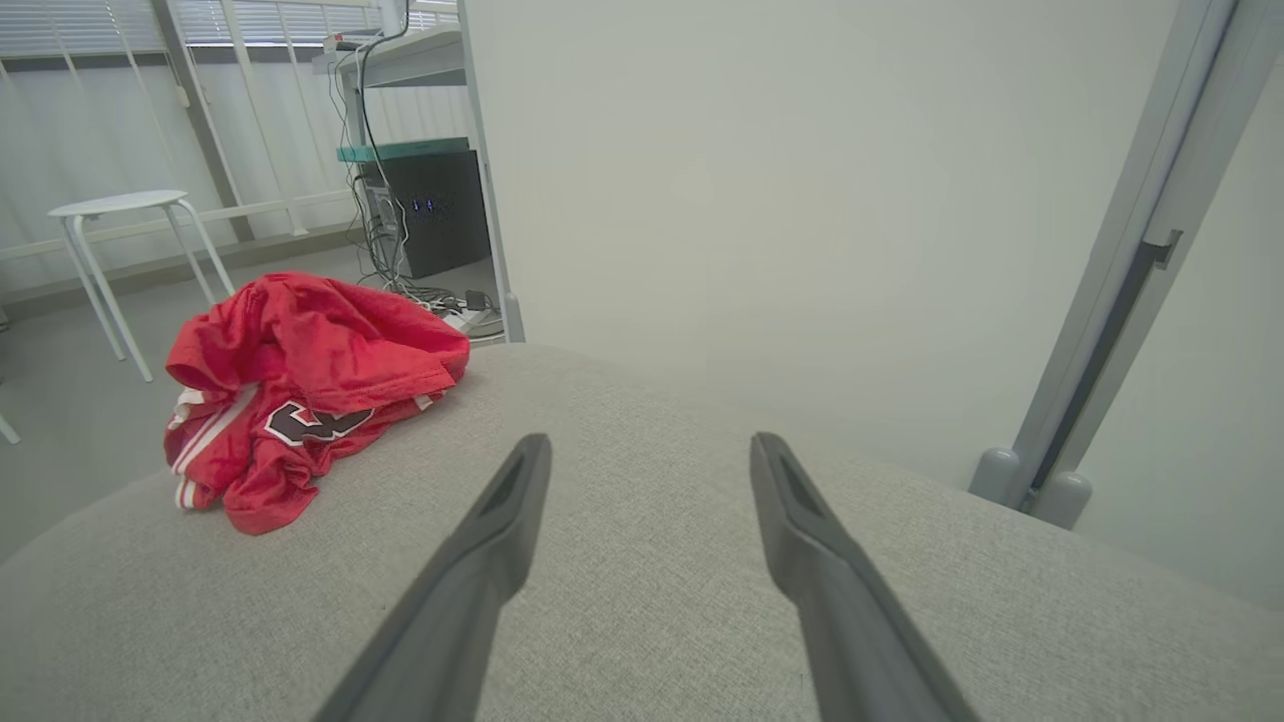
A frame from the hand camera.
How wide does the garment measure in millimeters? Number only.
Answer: 138
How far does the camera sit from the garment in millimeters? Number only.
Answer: 354
